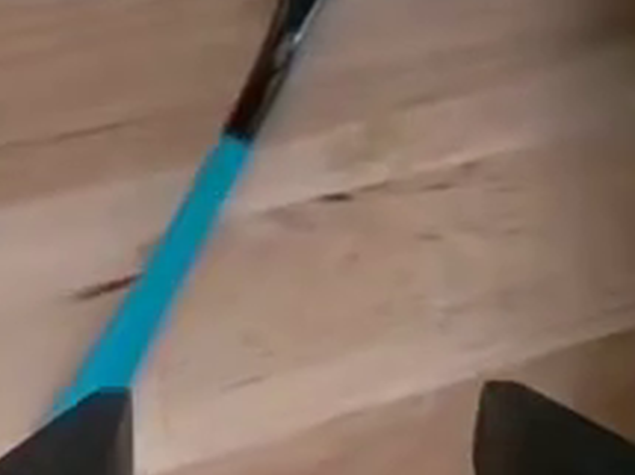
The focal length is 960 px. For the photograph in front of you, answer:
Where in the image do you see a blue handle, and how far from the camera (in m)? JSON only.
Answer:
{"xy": [169, 272], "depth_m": 0.146}

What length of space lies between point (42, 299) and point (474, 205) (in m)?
0.074

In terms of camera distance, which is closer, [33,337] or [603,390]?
[33,337]

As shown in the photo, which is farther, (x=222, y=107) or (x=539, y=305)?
(x=539, y=305)

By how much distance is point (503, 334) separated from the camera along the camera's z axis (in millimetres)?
183

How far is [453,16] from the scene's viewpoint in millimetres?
152

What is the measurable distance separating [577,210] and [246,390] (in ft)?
0.221

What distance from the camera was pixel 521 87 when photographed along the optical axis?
0.162 m

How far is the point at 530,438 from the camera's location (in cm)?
9.0

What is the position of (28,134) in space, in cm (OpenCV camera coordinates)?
(-4.1, -1.5, 13.2)

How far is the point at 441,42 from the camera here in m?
0.153

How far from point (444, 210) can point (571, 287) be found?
0.035 meters

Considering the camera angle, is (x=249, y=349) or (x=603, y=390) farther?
(x=603, y=390)

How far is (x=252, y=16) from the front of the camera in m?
0.138

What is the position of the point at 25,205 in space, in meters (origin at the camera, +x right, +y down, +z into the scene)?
(-0.043, -0.005, 0.135)

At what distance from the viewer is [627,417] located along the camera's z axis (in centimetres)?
20.6

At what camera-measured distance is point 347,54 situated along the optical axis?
14.7 centimetres

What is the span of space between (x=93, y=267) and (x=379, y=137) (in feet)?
0.163
